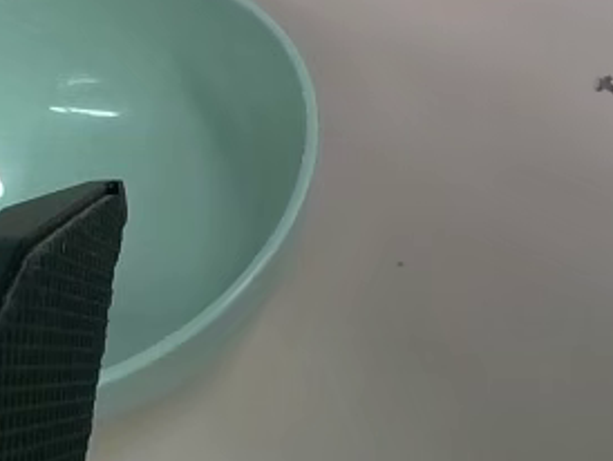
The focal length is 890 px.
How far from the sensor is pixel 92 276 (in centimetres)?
9.4

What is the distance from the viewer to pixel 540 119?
25.6 centimetres

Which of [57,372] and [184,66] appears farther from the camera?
[184,66]

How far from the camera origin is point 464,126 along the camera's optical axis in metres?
0.26

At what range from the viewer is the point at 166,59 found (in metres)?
0.26

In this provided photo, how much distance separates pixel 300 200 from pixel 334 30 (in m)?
0.11

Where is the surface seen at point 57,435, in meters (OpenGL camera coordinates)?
(-0.022, -0.018, -0.082)

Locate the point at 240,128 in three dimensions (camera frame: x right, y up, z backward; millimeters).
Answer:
(-18, 28, -243)

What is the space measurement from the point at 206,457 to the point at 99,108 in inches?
4.51

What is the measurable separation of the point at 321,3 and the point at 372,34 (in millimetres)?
24

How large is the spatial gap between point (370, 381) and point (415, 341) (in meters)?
0.01

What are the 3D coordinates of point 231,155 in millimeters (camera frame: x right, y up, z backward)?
(-21, 21, -246)

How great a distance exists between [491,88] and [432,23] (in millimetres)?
34

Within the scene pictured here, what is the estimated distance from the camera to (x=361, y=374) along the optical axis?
0.22 meters

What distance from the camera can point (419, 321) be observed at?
22.6cm

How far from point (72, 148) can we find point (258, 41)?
0.237 feet

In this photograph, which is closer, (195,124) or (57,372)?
(57,372)

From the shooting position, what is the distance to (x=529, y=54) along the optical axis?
0.27 m

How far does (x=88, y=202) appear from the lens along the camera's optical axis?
0.10 meters

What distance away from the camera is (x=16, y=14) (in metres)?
0.25
